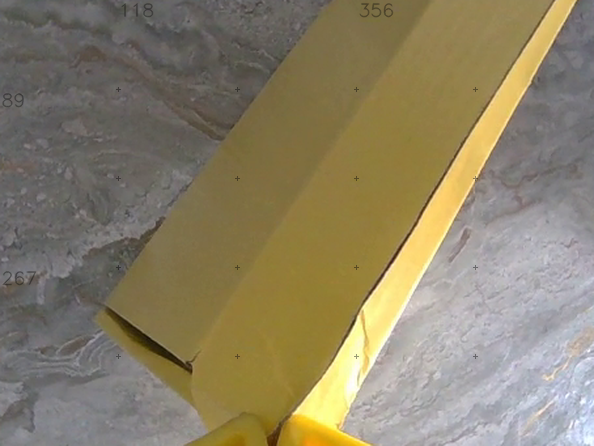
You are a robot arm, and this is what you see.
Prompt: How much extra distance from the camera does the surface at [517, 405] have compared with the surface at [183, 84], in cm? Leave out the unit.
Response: 8.6

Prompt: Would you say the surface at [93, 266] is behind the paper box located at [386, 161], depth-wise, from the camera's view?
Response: Yes

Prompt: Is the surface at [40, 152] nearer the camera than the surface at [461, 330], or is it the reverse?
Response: surface at [40, 152]

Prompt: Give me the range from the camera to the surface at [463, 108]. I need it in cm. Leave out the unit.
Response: 11.3

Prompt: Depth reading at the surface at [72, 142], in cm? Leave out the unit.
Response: 22.7

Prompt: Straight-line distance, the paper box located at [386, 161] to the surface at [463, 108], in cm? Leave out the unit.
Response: 2.0

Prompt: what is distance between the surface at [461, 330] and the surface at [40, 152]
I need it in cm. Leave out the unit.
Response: 25.1

